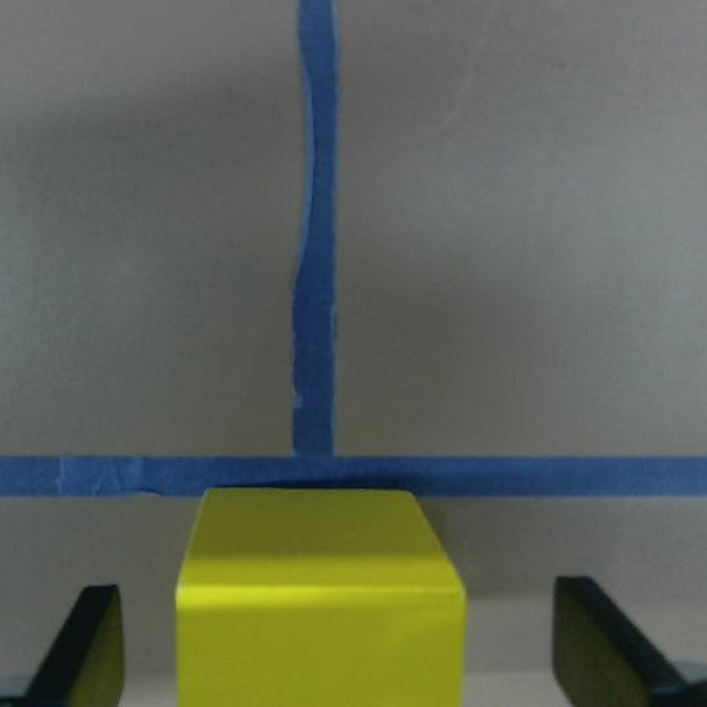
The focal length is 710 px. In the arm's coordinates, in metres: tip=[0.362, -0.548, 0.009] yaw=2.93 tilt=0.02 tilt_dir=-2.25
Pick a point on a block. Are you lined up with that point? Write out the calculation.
Block: pixel (322, 599)
Going straight down, the gripper lands at: (332, 597)
Gap right in the image ≈ -0.004 m
Gap up in the image ≈ 0.018 m
Image right, in the arm's axes = (cos(yaw), sin(yaw)) = (cos(2.93), sin(2.93)) = (-0.978, 0.210)
Image up, in the arm's axes = (-sin(yaw), cos(yaw)) = (-0.210, -0.978)
Move = gap right × image right + gap up × image up = -0.004 × (-0.978, 0.210) + 0.018 × (-0.210, -0.978) = (0.000, -0.018) m
New position = tip + move = (0.362, -0.548) + (0.000, -0.018) = (0.362, -0.566) m
Length of the move = √(0.000² + (-0.018)²) = 0.018 m
Lined up (within 0.02 m)? 0.018 < 0.02, so yes
